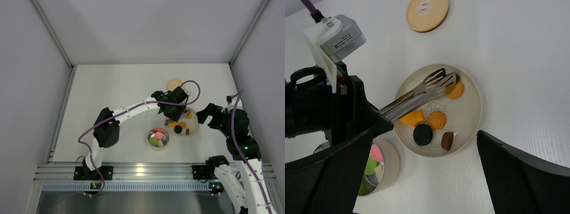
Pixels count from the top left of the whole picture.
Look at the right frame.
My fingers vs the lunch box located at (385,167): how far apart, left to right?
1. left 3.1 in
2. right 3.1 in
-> 1.
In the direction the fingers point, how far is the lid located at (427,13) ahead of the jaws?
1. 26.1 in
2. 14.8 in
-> 2.
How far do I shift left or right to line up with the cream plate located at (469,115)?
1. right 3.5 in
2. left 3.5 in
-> 1.
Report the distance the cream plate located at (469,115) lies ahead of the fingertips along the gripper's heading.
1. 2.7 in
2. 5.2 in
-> 2.
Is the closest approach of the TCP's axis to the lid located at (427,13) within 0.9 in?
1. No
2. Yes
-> 1.
